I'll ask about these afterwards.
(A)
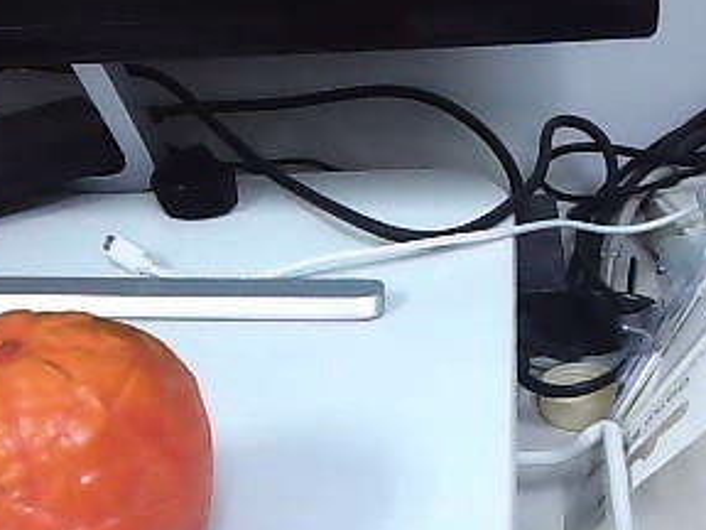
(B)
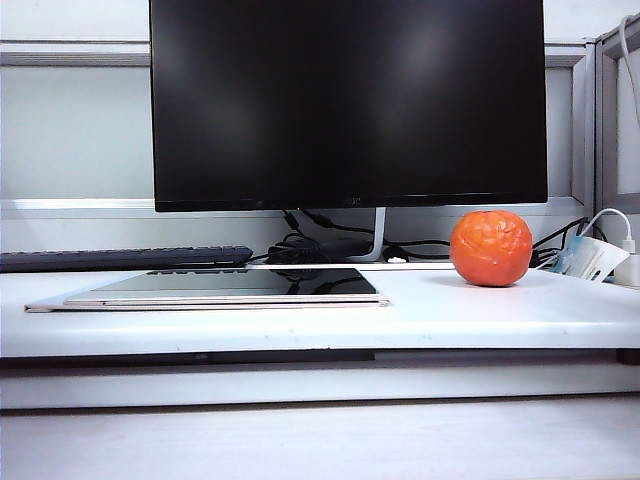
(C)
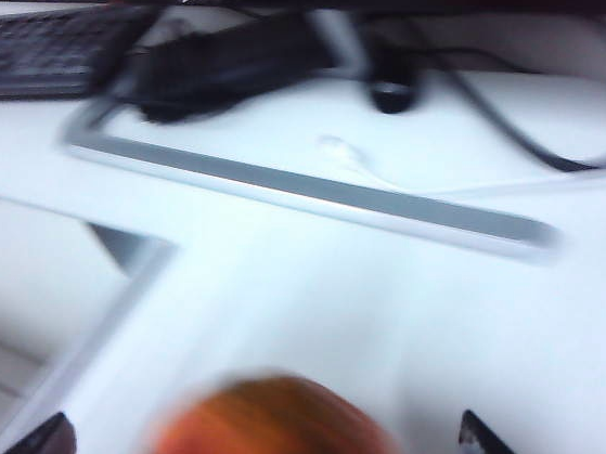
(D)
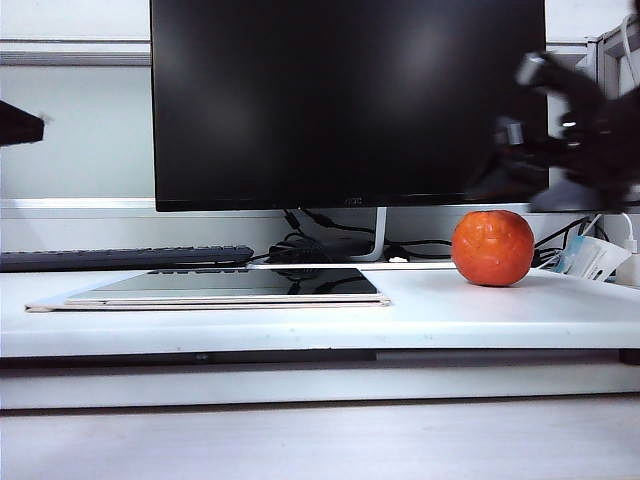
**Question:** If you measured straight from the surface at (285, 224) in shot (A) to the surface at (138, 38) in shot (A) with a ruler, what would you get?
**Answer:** The distance of the surface at (285, 224) in shot (A) from the surface at (138, 38) in shot (A) is about 10.4 cm.

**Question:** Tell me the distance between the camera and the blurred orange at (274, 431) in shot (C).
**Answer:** The distance from the camera to the blurred orange at (274, 431) in shot (C) comes out to 11.1 cm.

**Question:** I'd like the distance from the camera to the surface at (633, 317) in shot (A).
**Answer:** Looking through the camera, the surface at (633, 317) in shot (A) is about 45.8 cm away.

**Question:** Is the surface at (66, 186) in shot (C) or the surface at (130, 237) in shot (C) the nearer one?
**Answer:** Between the surface at (66, 186) in shot (C) and the surface at (130, 237) in shot (C), the lens is nearest to the surface at (130, 237) in shot (C).

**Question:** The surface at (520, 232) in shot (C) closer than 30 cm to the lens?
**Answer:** Yep.

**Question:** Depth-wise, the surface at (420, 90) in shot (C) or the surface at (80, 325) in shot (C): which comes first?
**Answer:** Comparing the surface at (420, 90) in shot (C) and the surface at (80, 325) in shot (C), the smaller distance from the camera belongs to the surface at (80, 325) in shot (C).

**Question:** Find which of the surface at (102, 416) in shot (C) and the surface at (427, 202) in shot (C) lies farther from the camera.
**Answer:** Given the surface at (102, 416) in shot (C) and the surface at (427, 202) in shot (C), the farther one from the lens is the surface at (427, 202) in shot (C).

